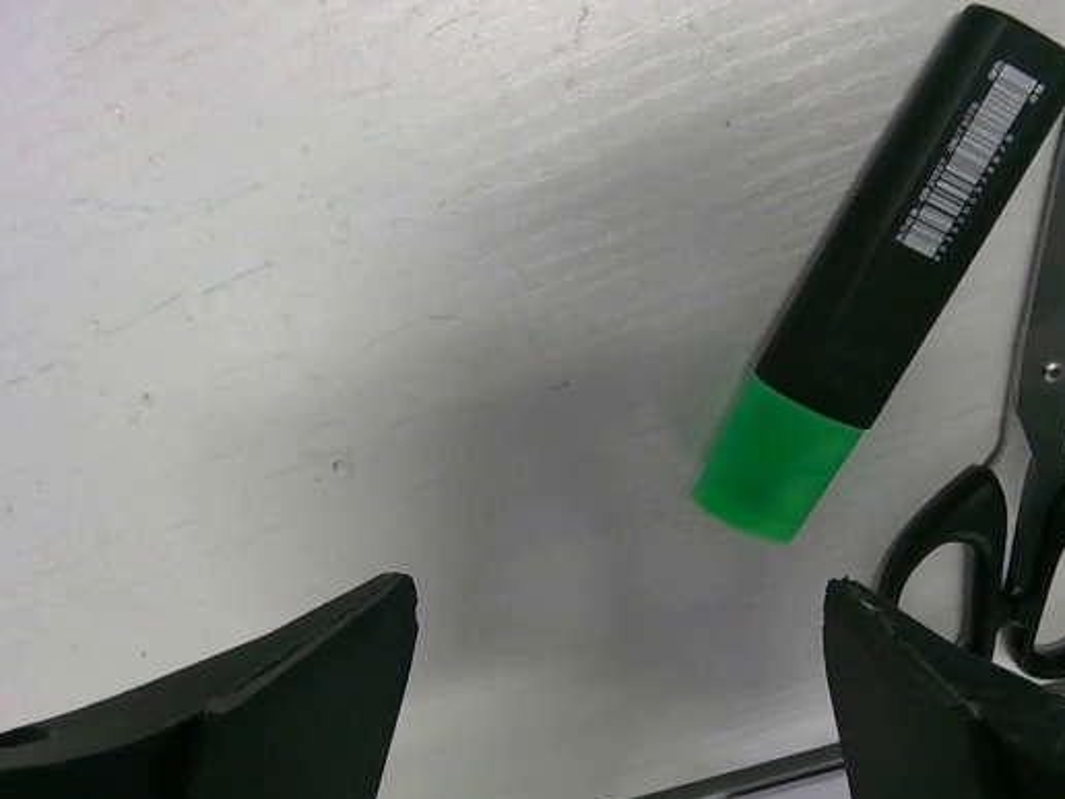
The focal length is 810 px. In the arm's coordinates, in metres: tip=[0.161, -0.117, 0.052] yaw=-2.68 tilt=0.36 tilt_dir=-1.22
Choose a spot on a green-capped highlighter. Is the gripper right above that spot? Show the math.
Green-capped highlighter: pixel (983, 104)
Going straight down, the gripper lands at: (614, 483)
Error right in the picture ≈ 0.063 m
Error up in the picture ≈ 0.080 m
Picture right, in the arm's axes = (cos(yaw), sin(yaw)) = (cos(-2.68), sin(-2.68)) = (-0.895, -0.445)
Picture up, in the arm's axes = (-sin(yaw), cos(yaw)) = (0.445, -0.895)
Move = error right · picture right + error up · picture up = 0.063 · (-0.895, -0.445) + 0.080 · (0.445, -0.895) = (-0.021, -0.100) m
Goal = tip + move = (0.161, -0.117) + (-0.021, -0.100) = (0.140, -0.217) m
Length of the move = √((-0.021)² + (-0.100)²) = 0.102 m
Lined up (within 0.02 m)? 0.102 ≥ 0.02, so no
